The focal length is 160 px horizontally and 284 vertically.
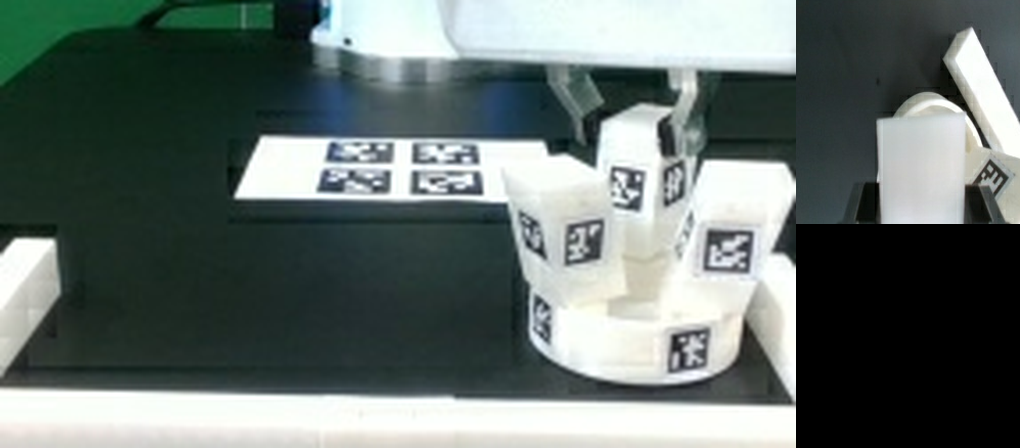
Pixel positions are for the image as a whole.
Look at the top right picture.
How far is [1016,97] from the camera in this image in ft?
0.596

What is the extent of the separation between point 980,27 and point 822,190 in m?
0.189

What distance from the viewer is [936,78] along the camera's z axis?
169mm

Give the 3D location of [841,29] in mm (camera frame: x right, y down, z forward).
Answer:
(-63, -44, 153)

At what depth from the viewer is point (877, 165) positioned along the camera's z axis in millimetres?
169

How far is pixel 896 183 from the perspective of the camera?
0.244 ft

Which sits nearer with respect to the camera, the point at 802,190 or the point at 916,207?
the point at 916,207

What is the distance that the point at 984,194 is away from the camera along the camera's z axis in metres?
0.079

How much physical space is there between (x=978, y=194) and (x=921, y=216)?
0.029 metres

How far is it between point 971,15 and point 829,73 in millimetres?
146

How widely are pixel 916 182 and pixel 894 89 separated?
0.097 metres

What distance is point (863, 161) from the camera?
16.7cm

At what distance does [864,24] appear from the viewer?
0.511 feet

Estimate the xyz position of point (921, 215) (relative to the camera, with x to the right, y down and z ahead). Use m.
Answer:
(0.006, 0.027, 0.075)

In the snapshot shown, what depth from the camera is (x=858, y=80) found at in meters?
0.159

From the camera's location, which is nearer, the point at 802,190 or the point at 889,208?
the point at 889,208
